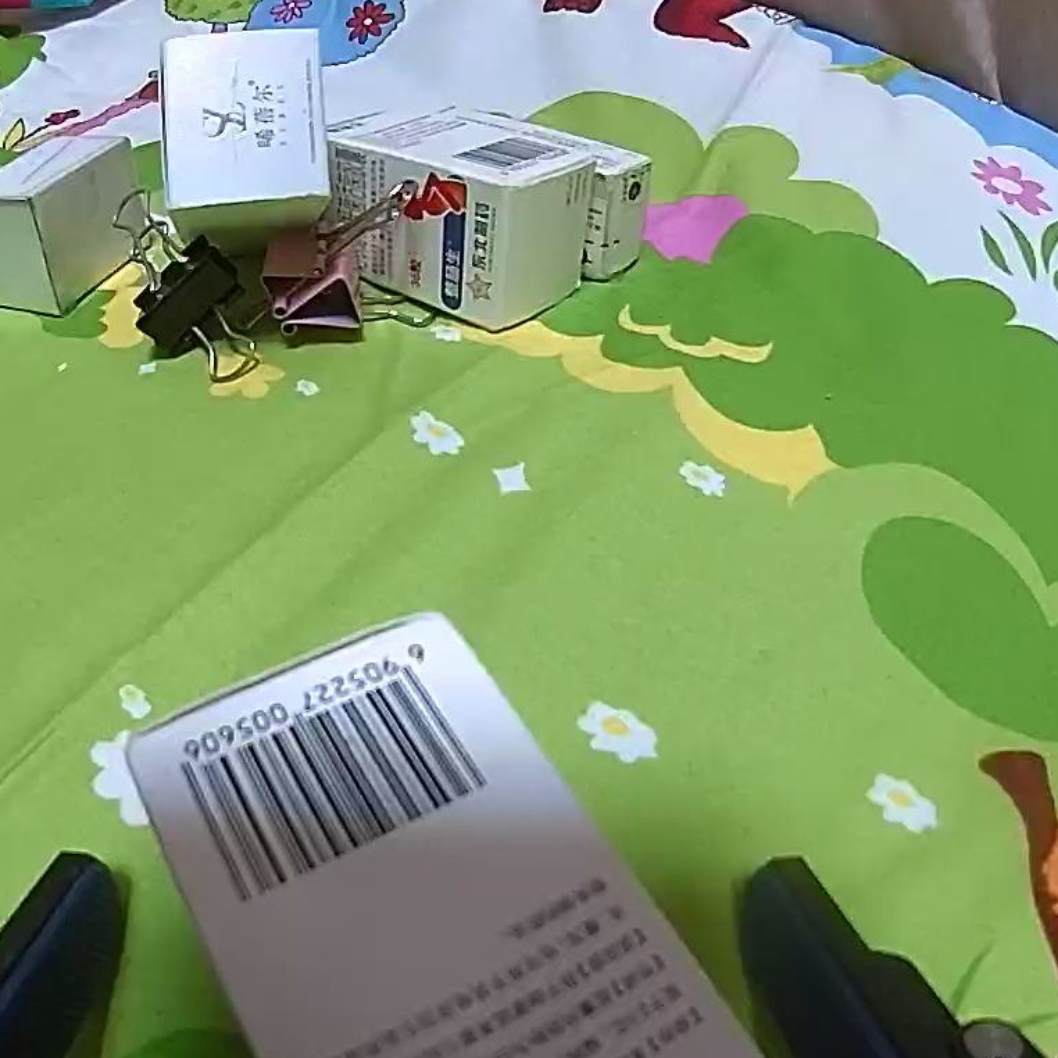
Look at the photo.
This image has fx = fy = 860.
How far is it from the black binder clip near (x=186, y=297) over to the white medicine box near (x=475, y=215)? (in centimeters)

7.2 centimeters

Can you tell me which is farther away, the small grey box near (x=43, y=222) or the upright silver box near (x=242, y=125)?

the small grey box

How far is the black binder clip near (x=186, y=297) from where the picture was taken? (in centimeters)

19.0 centimeters

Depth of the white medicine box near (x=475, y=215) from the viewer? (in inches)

7.2 inches

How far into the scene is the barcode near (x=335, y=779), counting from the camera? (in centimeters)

8.3 centimeters

